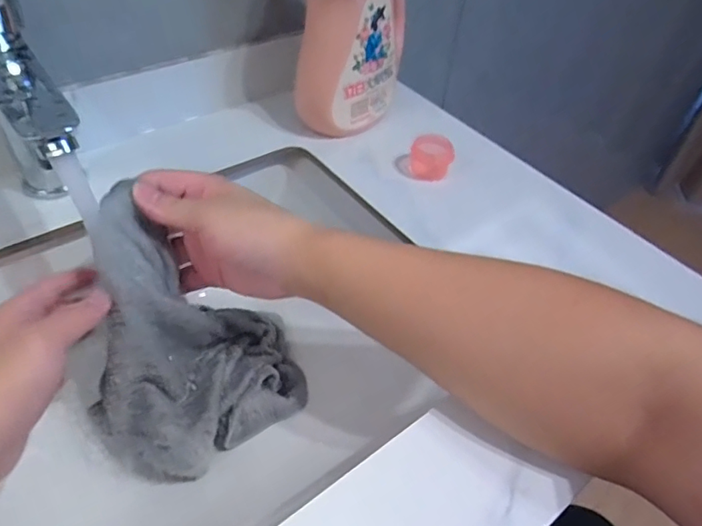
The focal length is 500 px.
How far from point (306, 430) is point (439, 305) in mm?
183

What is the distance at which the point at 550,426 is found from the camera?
27.9 cm

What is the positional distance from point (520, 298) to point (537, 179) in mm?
248

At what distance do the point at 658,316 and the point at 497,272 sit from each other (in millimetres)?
90

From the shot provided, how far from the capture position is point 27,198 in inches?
17.38

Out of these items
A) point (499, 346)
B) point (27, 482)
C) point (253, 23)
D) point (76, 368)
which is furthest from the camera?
point (253, 23)

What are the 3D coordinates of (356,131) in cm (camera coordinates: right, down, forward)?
(0.6, -13.9, 53.3)

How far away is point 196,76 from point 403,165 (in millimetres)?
227

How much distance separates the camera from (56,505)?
0.387m

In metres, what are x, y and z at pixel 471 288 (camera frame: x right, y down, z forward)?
(0.073, 0.015, 0.302)

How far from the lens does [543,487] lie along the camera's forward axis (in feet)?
0.977

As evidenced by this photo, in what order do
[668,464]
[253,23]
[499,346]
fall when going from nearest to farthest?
[668,464] < [499,346] < [253,23]

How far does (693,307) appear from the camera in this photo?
43.3 cm

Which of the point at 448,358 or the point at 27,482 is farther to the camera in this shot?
the point at 27,482

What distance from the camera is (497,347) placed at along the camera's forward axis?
0.946 ft

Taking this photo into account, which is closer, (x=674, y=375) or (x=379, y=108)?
(x=674, y=375)

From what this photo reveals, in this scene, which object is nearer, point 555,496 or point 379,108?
point 555,496

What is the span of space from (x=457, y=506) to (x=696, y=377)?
0.145 metres

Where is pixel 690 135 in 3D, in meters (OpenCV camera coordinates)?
(1.165, -0.437, 1.709)

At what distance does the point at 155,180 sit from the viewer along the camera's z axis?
35.8cm

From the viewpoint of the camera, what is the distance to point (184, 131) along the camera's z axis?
53.5 cm

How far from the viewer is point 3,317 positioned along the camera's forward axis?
0.320 m

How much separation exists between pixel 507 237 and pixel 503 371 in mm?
193
